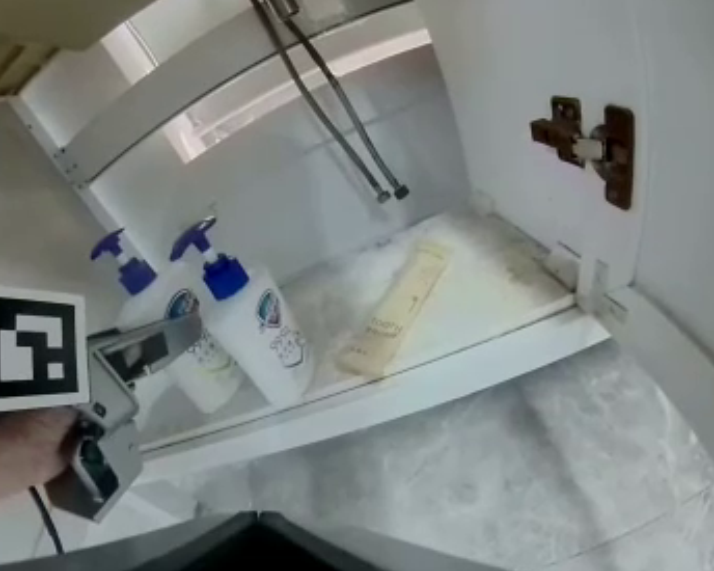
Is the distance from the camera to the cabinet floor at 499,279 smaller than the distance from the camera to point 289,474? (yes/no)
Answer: yes
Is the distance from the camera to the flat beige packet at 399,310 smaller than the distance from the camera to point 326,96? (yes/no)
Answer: yes
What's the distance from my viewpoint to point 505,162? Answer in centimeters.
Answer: 34.4 centimeters
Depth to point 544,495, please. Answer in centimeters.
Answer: 32.2 centimeters
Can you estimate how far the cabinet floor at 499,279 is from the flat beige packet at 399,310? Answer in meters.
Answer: 0.103 meters
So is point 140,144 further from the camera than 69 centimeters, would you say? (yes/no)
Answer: no
